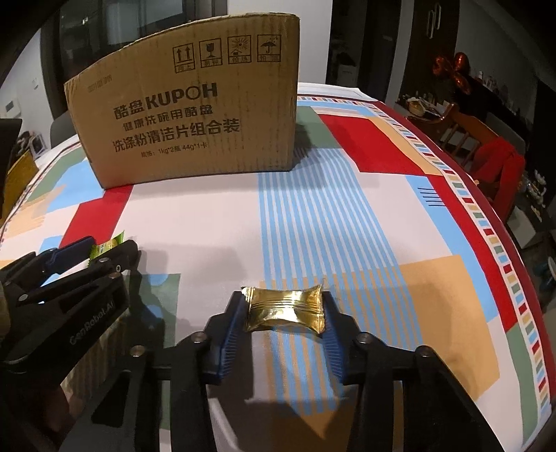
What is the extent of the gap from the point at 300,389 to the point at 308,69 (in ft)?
4.71

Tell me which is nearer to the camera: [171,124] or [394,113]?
[171,124]

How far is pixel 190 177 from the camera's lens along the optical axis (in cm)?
20.2

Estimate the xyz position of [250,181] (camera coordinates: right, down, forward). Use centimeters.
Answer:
(-3.0, -5.5, 19.7)

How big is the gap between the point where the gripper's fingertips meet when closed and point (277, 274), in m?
0.02

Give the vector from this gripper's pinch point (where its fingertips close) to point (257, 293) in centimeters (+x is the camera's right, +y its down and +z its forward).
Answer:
(-1.5, -0.5, -0.7)

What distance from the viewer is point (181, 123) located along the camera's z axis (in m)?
0.15

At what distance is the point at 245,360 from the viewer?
105mm

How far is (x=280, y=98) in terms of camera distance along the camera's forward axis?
0.464 feet

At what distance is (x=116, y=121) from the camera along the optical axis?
13.1 cm

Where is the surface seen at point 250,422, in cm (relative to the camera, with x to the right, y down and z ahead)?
(-1.7, 9.7, 8.2)

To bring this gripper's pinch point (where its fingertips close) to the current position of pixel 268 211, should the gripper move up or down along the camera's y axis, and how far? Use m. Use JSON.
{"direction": "up", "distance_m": 0.059}

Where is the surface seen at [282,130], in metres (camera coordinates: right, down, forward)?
(0.001, -0.093, 0.166)

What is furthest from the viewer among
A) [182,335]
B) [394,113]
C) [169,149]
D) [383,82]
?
[383,82]

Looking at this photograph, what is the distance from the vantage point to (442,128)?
51.9 cm

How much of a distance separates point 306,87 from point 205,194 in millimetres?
492

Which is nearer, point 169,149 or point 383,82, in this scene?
point 169,149

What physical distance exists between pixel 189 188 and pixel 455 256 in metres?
0.26

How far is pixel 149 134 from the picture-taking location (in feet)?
0.50

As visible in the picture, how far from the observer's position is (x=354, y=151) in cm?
24.2

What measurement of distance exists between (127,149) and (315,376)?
24.4cm

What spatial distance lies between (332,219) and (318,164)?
0.08 meters

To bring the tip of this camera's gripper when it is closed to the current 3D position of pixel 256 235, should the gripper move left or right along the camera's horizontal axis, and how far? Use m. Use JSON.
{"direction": "left", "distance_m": 0.019}

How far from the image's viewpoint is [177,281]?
0.436 feet

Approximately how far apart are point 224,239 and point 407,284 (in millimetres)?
139

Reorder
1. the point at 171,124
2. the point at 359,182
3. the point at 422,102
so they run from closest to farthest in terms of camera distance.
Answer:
the point at 171,124
the point at 359,182
the point at 422,102

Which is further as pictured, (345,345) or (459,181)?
(459,181)
